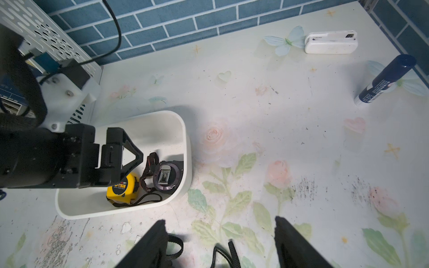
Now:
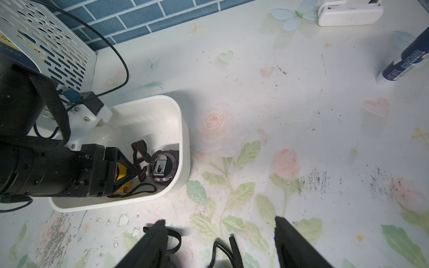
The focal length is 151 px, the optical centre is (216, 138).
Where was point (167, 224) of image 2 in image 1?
[169, 231]
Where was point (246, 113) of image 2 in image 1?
[243, 127]
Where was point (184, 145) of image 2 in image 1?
[188, 155]
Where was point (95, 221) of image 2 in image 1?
[97, 229]
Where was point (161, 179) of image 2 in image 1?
[164, 187]
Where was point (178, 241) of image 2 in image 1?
[180, 247]
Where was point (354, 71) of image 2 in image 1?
[336, 93]
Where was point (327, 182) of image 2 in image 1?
[315, 191]
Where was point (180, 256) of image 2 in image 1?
[182, 262]
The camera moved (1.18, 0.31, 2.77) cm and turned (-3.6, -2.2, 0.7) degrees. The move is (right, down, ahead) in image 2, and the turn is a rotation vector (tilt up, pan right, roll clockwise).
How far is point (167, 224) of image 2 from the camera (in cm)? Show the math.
Match in image 1: (169, 231)
Lens distortion: small, but non-square pixels can throw off triangulation
Depth ≈ 26.3 cm
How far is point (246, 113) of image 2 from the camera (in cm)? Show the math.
Match in image 1: (243, 127)
Lens distortion: small
Corrected for the turn = (243, 127) rotated by (3.6, 2.2, -0.7) degrees = (249, 117)
Disparity in y = 117 - 113 = 4 px, too small to triangulate
Depth ≈ 30.0 cm
